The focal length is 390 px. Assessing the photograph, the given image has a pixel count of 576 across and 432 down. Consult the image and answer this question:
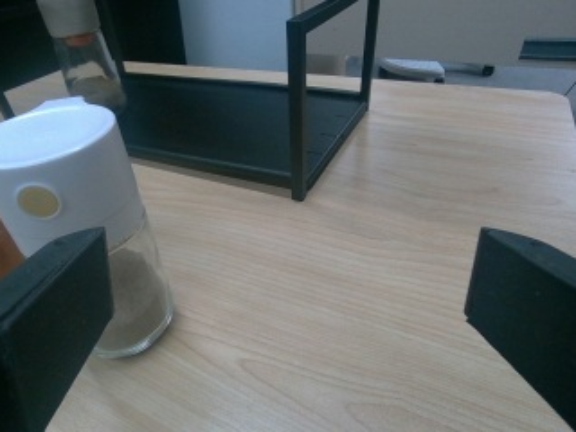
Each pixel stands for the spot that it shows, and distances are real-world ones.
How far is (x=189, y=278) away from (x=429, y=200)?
0.629 feet

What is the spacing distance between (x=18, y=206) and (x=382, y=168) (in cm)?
29.4

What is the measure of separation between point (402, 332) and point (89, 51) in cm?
42.0

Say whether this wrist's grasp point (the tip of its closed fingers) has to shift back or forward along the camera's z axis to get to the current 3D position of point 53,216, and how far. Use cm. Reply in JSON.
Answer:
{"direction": "forward", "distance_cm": 2.4}

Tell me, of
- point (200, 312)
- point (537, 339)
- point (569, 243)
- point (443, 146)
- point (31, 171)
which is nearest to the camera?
point (537, 339)

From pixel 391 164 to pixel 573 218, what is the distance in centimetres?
13.7

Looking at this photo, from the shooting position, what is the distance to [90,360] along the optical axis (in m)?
0.204

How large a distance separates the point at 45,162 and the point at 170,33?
170.9 cm

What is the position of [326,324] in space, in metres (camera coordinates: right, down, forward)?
(0.021, 0.061, 0.221)

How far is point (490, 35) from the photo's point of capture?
4.582 feet

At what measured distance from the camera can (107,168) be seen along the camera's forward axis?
143 mm

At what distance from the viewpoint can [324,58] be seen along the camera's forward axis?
2000 mm

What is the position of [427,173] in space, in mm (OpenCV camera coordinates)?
(119, -36, 349)

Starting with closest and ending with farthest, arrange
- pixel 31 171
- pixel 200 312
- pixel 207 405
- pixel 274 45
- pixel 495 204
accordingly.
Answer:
pixel 31 171 < pixel 207 405 < pixel 200 312 < pixel 495 204 < pixel 274 45

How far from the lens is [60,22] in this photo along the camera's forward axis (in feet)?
1.255

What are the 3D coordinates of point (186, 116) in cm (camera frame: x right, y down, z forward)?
(-12.4, -12.1, 46.8)

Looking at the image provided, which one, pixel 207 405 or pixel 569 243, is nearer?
pixel 207 405

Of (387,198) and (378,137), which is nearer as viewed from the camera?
(387,198)

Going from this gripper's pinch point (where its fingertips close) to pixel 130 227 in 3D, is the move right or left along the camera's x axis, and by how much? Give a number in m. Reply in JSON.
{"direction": "left", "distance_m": 0.067}

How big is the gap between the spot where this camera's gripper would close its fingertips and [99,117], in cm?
9.5

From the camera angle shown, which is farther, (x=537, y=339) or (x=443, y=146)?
(x=443, y=146)

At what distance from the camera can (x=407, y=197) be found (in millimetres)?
321

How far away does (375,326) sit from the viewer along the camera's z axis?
0.720 feet

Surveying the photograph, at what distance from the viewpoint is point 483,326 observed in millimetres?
93

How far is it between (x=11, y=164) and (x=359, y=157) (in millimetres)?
302

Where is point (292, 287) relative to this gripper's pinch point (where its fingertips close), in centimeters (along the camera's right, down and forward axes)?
(0.4, 3.8, 13.3)

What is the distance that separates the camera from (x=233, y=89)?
0.535 metres
